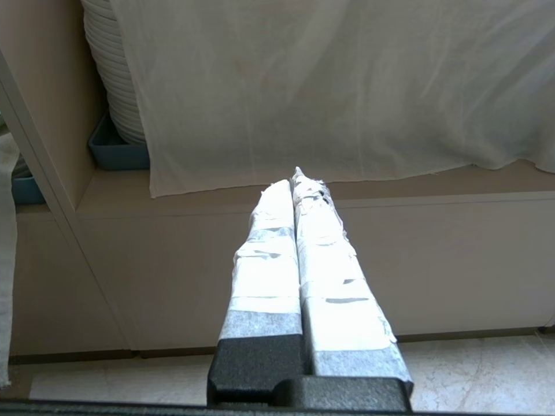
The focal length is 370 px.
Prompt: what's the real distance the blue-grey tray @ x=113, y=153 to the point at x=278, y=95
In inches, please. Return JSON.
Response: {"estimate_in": 9.5}

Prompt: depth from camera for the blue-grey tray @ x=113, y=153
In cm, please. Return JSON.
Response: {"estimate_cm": 50.6}

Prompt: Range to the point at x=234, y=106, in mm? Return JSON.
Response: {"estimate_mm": 478}

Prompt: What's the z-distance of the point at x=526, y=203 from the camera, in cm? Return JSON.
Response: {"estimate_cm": 51.7}

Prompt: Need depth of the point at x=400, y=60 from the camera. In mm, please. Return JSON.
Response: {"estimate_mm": 460}

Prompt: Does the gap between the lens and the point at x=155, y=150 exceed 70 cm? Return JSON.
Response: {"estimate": false}

